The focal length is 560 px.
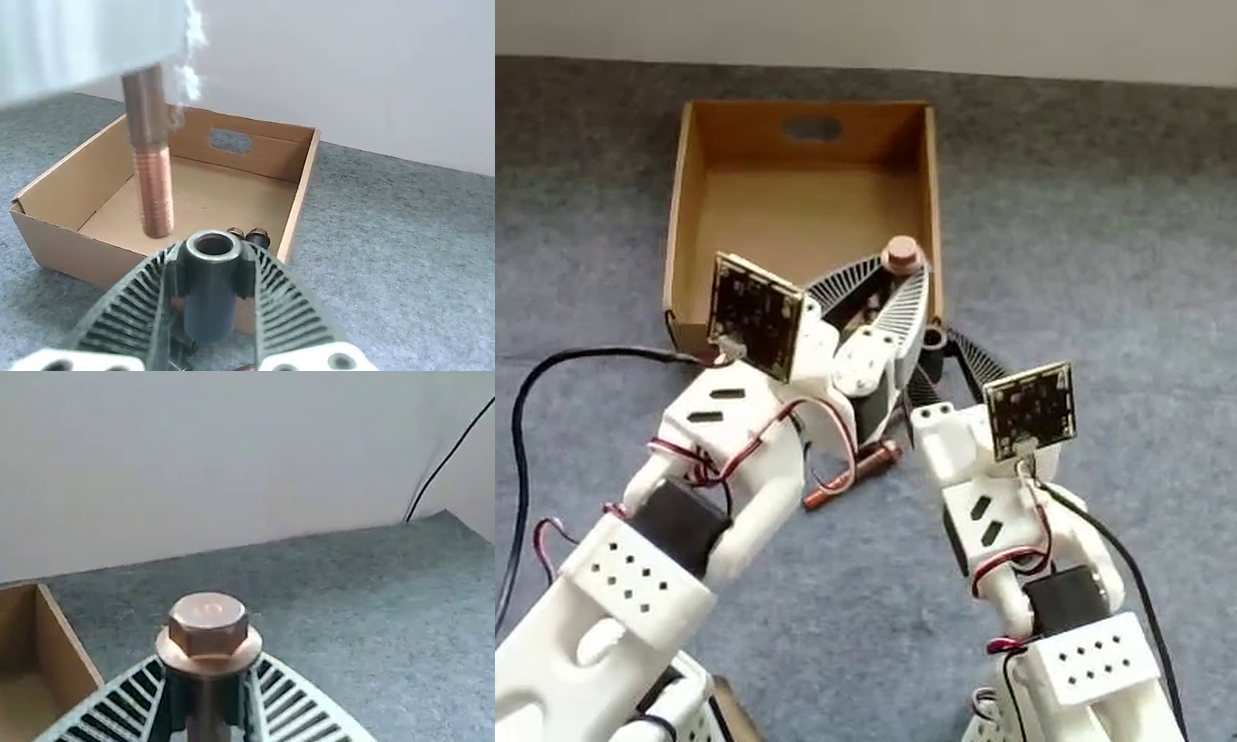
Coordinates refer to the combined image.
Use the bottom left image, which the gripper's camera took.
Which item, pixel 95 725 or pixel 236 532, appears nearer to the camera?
pixel 95 725

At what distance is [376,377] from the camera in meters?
0.578

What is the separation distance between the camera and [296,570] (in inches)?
22.19

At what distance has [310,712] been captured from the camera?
94 millimetres

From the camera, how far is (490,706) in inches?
17.70

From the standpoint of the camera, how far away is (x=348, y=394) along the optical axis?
1.873 feet

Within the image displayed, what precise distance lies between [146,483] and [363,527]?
0.996ft

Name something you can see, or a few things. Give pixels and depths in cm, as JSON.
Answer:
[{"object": "copper bolt", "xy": [208, 630], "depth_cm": 10.3}]

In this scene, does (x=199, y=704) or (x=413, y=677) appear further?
(x=413, y=677)

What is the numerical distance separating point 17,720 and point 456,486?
24.69 inches

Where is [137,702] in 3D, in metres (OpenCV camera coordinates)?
(-0.021, 0.027, 0.103)

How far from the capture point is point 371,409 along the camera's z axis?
599mm

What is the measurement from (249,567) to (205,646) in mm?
445

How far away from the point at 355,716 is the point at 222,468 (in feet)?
0.849

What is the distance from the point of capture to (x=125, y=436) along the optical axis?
460mm

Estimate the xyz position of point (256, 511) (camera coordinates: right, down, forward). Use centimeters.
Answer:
(1.0, -4.7, 58.8)

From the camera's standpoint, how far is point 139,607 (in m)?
0.446

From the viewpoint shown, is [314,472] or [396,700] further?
[314,472]
